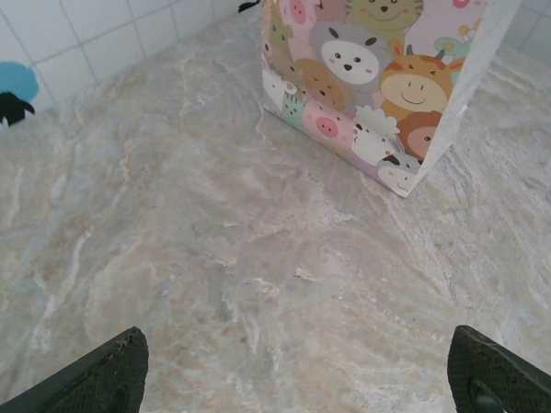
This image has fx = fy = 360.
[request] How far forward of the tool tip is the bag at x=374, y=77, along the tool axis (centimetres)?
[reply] Around 24.8 centimetres.
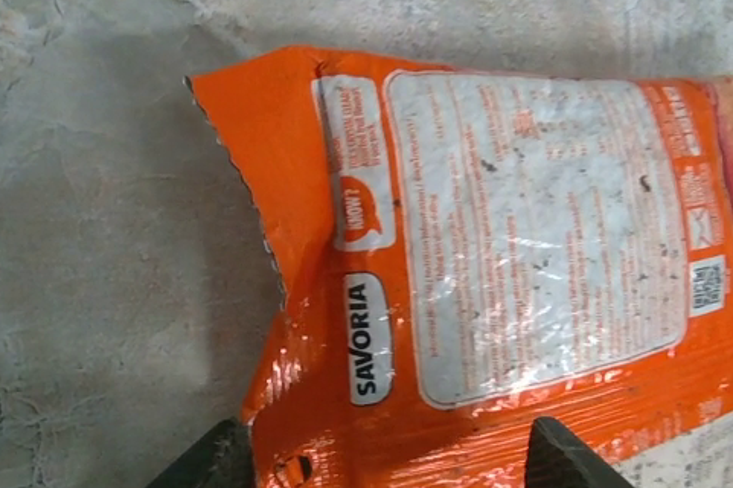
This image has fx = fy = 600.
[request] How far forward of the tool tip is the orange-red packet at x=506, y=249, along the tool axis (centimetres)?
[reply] Around 1.8 centimetres.
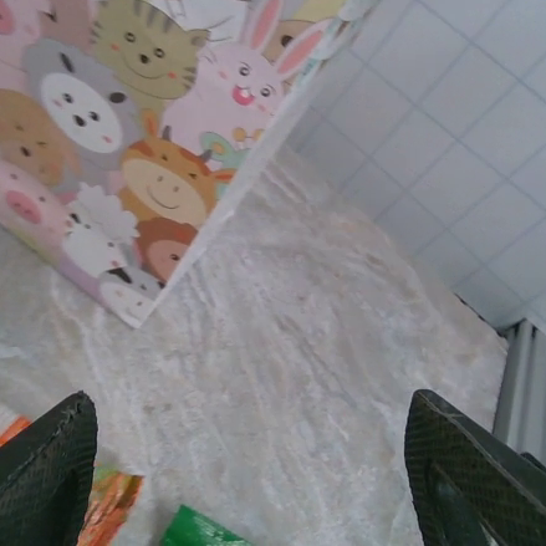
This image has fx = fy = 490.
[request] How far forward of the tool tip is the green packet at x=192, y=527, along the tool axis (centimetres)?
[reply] Around 10.0 centimetres.
